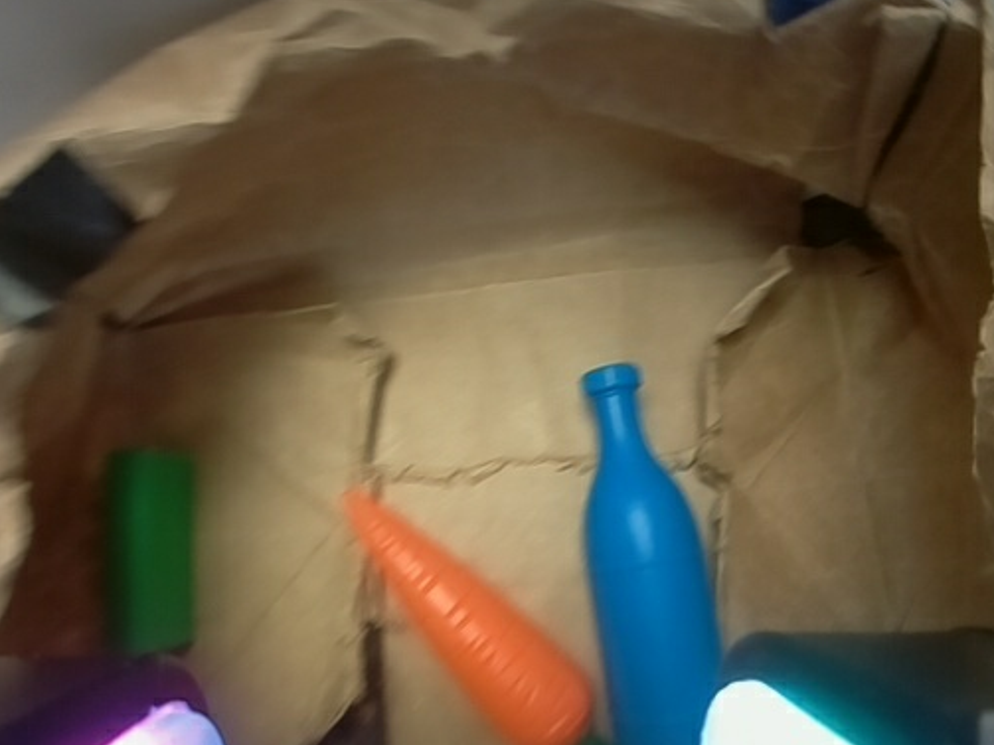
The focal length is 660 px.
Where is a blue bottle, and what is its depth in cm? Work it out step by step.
Pixel: (643, 548)
Opposite edges: (590, 575), (703, 557)
Size in the image = √((703 - 590)² + (575 - 557)²) = 114 px
Physical size ≈ 3.1 cm
Depth = focal length × physical size / size in the image = 660 × 3.1 / 114 = 17.9 cm
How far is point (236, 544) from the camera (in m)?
0.216
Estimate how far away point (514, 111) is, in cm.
18.3
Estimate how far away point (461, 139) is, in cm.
19.3
